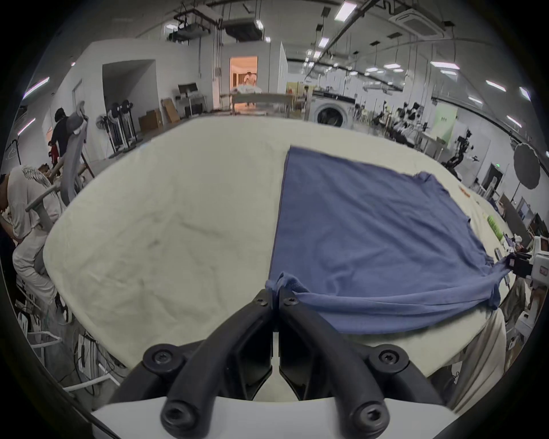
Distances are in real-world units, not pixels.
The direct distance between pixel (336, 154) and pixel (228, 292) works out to 490 mm.
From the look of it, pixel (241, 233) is 220 mm from the camera.
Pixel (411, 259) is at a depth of 164 mm.
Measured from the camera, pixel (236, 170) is 346 mm away.
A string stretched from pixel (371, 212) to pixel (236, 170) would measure 294 mm.
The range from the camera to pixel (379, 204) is 292 mm.
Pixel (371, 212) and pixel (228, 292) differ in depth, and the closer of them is pixel (228, 292).
